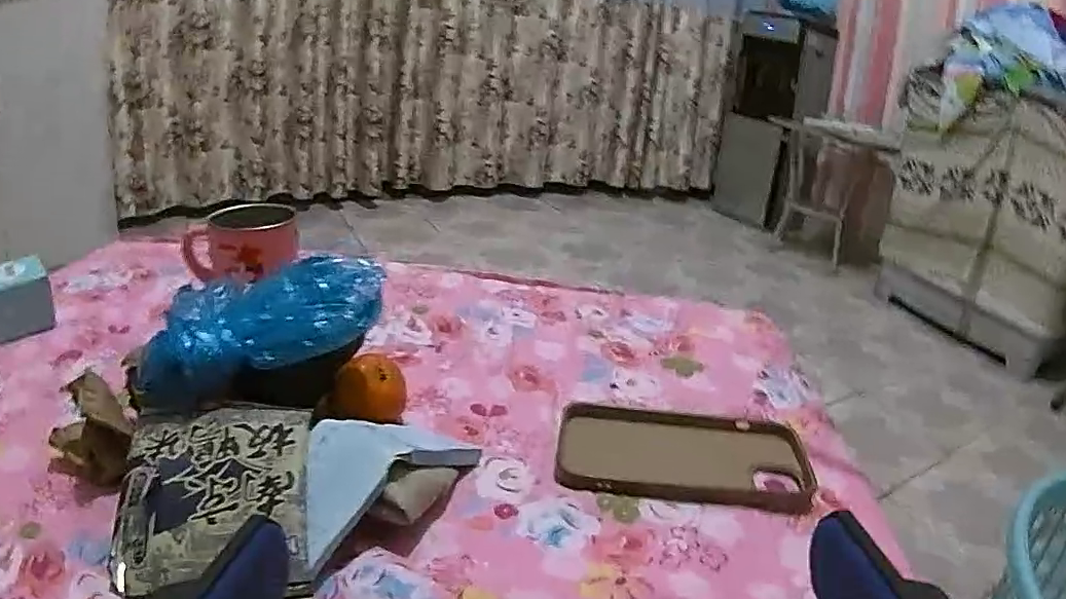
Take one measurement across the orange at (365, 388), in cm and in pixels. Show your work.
True size ≈ 4.1 cm
Endpoints: (333, 388), (405, 388)
Size in pixels = 405 - 333 = 72 px
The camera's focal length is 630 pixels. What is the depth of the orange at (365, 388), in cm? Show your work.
Distance from the camera = focal length · true size / size in pixels = 630 · 4.1 / 72 = 35.9 cm
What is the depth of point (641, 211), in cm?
287.6
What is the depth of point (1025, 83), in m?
1.482
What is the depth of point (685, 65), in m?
2.859
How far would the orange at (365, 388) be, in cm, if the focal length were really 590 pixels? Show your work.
Distance from the camera = focal length · true size / size in pixels = 590 · 4.1 / 72 = 33.6 cm
